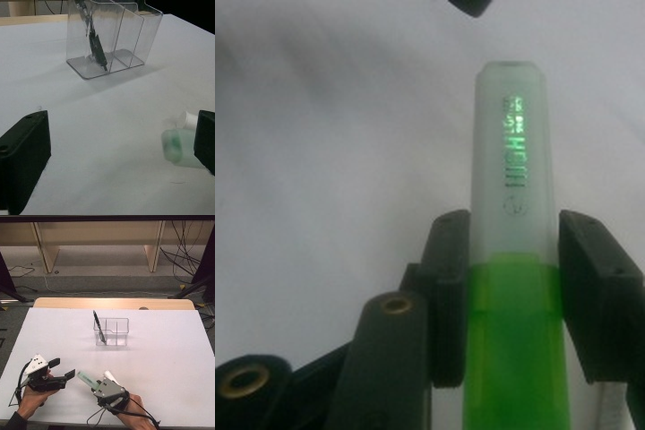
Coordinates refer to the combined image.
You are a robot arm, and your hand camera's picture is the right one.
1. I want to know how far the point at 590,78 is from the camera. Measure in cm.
26.8 cm.
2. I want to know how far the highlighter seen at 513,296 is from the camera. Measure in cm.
7.6 cm.
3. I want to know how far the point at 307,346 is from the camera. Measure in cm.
13.9 cm.
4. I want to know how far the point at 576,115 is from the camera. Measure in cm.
24.0 cm.
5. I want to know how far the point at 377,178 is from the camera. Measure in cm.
18.6 cm.
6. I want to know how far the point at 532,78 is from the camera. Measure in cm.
11.8 cm.
